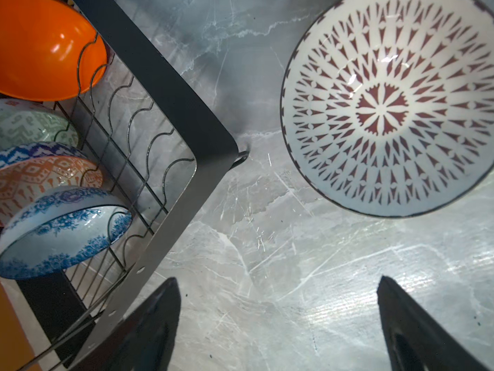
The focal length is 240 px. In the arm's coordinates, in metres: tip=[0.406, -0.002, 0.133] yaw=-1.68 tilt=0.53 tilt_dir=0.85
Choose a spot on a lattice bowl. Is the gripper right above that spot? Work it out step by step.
Lattice bowl: pixel (400, 97)
Spot straight below the gripper: (336, 194)
Gap right in the image ≈ 0.044 m
Gap up in the image ≈ 0.074 m
Image right, in the arm's axes = (cos(yaw), sin(yaw)) = (cos(-1.68), sin(-1.68)) = (-0.109, -0.994)
Image up, in the arm's axes = (-sin(yaw), cos(yaw)) = (0.994, -0.109)
Move = gap right × image right + gap up × image up = 0.044 × (-0.109, -0.994) + 0.074 × (0.994, -0.109) = (0.069, -0.052) m
New position = tip + move = (0.406, -0.002) + (0.069, -0.052) = (0.475, -0.054) m
Distance to move = √(0.069² + (-0.052)²) = 0.086 m
Lined up (within 0.02 m)? 0.086 ≥ 0.02, so no
